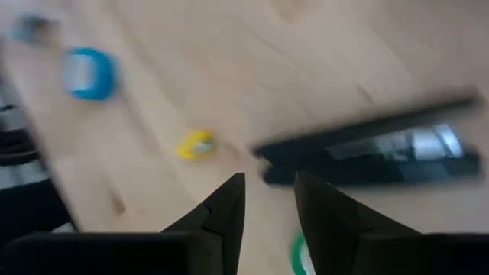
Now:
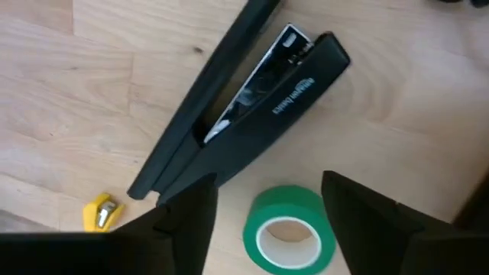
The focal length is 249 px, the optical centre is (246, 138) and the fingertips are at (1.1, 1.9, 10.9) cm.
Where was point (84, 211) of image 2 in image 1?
[188, 135]
